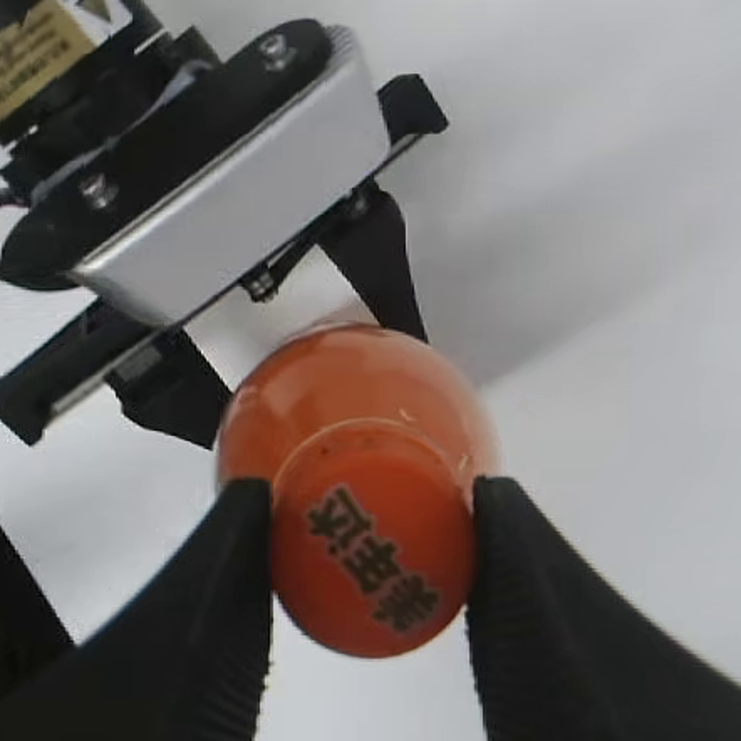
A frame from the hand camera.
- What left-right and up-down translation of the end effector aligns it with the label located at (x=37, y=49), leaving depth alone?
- left 8 cm and up 6 cm
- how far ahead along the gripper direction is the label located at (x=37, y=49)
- around 12 cm
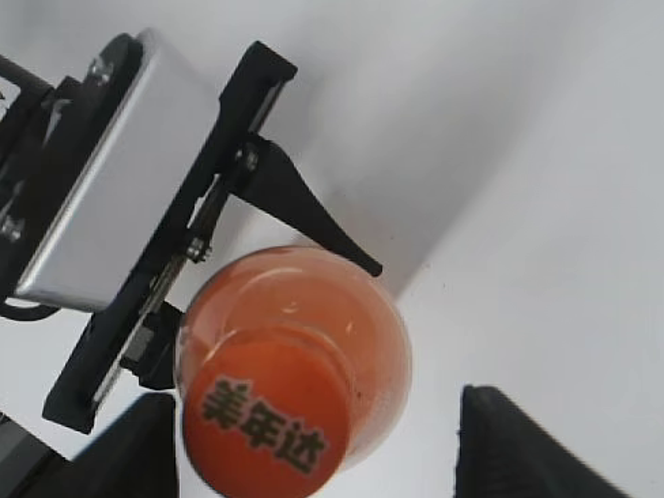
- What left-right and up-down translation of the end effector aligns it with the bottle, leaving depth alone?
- left 0 cm and up 2 cm
